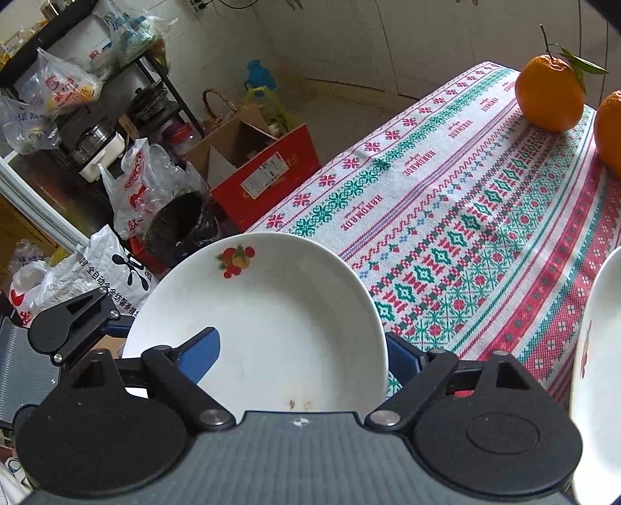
From the camera's viewpoint, the closer of the point at column 485, row 123 and the point at column 114, row 60 is the point at column 485, row 123.
The point at column 471, row 188 lies at roughly 0.193 m from the camera.
The camera sees the point at column 382, row 113 at a depth of 1.211 m.
Looking through the camera, the point at column 288, row 312 is about 0.167 m away.
